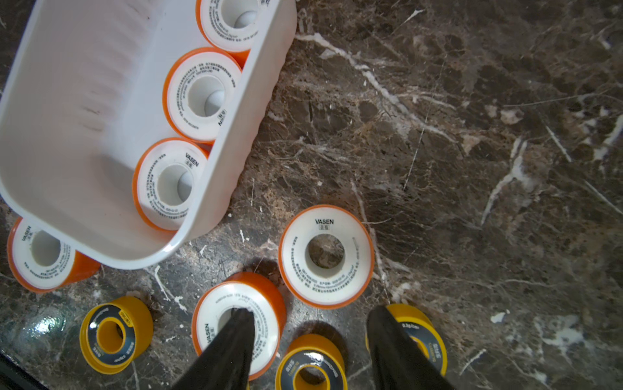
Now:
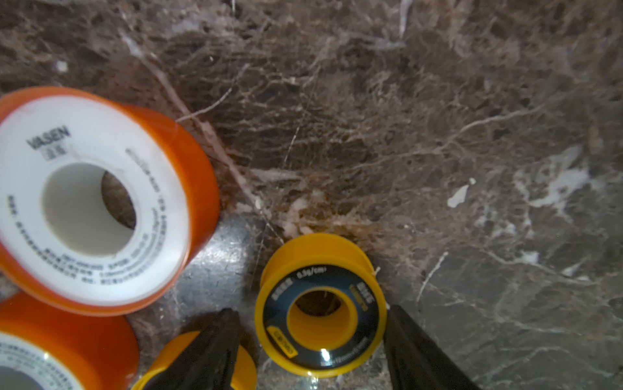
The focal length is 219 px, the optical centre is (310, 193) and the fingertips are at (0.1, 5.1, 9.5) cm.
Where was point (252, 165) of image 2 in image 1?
[388, 256]
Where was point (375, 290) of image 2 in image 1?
[443, 351]
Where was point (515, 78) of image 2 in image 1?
[540, 265]
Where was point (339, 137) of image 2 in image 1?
[437, 260]
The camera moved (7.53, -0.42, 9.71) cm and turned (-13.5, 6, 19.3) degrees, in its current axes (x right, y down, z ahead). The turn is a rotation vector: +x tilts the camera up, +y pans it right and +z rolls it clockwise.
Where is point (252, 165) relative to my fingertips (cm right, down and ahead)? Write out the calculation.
Same point in image 1: (388, 256)
Lens distortion: small
With the camera's turn undone = (388, 256) rotated by (13.5, -6, -19.3) degrees = (369, 179)
Shift in x = 369 - 252 = 117 px
Pixels from centre = 369 - 310 = 59 px
Depth = (focal length × move right - pixels from centre × move ahead) / shift = (219 × 7.53 - 59 × 9.71) / 117 = (1649.07 - 572.89) / 117 = 1076.18 / 117 = 9.2 cm
Right of the camera = (x - centre x) × depth / focal length = (252 - 310) × 9.2 / 219 = -2.4 cm
Down from the camera = (y - centre y) × depth / focal length = (165 - 193) × 9.2 / 219 = -1.2 cm
Offset = (right, down, depth) - fingertips = (-2.4, -1.2, 9.2) - (0.1, 5.1, 9.5) = (-2.5, -6.3, -0.3) cm
If I closed now, would that point be between the fingertips? no
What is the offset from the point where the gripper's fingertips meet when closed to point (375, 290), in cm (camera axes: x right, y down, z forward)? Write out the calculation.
Same point in image 1: (443, 351)
Lens distortion: small
With the camera's turn undone = (443, 351) rotated by (13.5, -6, -19.3) degrees = (432, 238)
Shift in x = 432 - 375 = 57 px
Pixels from centre = 432 - 310 = 122 px
Depth = (focal length × move right - pixels from centre × move ahead) / shift = (219 × 7.53 - 122 × 9.71) / 57 = (1649.07 - 1184.62) / 57 = 464.45 / 57 = 8.1 cm
Right of the camera ≈ 2.5 cm
Down from the camera ≈ 3.3 cm
Offset = (right, down, depth) - fingertips = (2.5, 3.3, 8.1) - (0.1, 5.1, 9.5) = (2.4, -1.8, -1.4) cm
If I closed now, would that point be between the fingertips? no
